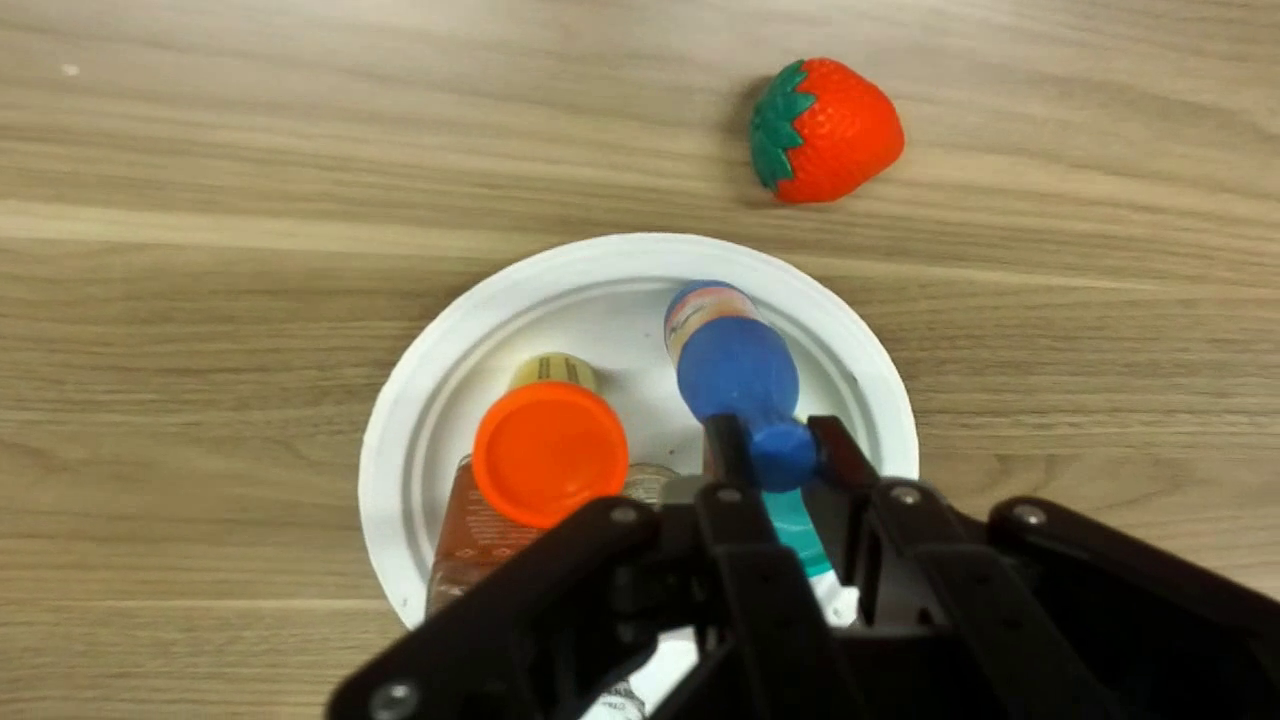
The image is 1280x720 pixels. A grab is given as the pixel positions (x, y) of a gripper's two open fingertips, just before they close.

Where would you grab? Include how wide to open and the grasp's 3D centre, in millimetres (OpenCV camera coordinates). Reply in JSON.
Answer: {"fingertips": [[780, 227], [832, 28]], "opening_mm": 66, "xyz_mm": [55, -79, 251]}

